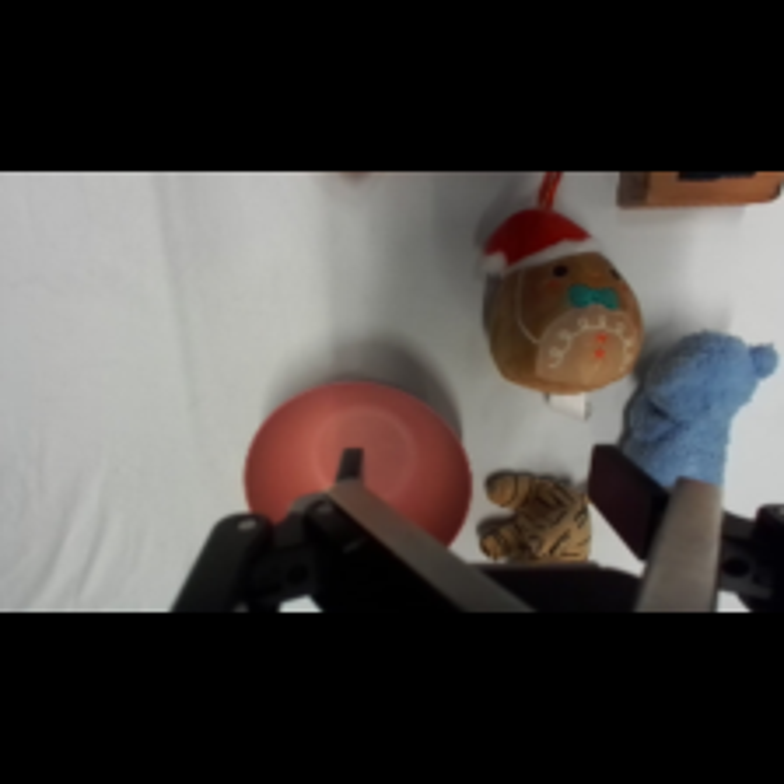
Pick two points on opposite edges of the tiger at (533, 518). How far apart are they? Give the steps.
Actual size ≈ 9.4 cm
Endpoints: (484, 518), (589, 518)
Apparent size = 589 - 484 = 105 px
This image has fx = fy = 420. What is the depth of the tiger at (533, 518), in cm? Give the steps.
Depth = focal length × actual size / apparent size = 420 × 9.4 / 105 = 37.6 cm
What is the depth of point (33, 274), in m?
0.342
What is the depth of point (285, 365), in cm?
36.0
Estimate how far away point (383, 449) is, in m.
0.376
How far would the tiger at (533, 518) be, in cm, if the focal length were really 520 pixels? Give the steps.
Depth = focal length × actual size / apparent size = 520 × 9.4 / 105 = 46.6 cm
